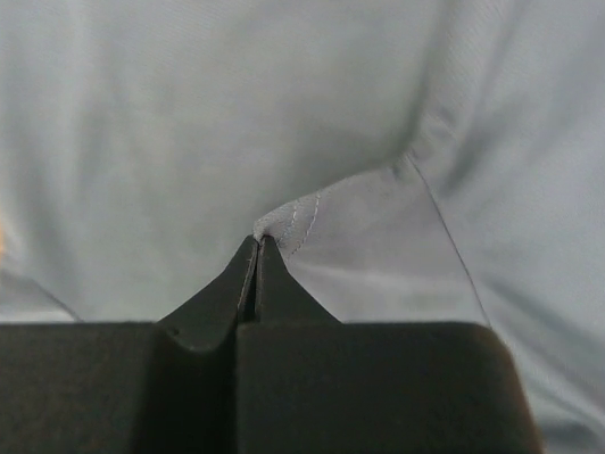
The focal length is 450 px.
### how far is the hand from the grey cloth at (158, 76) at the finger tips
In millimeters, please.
82 mm

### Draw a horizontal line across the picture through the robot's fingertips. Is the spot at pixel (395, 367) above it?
no

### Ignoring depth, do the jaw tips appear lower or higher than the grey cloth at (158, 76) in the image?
lower

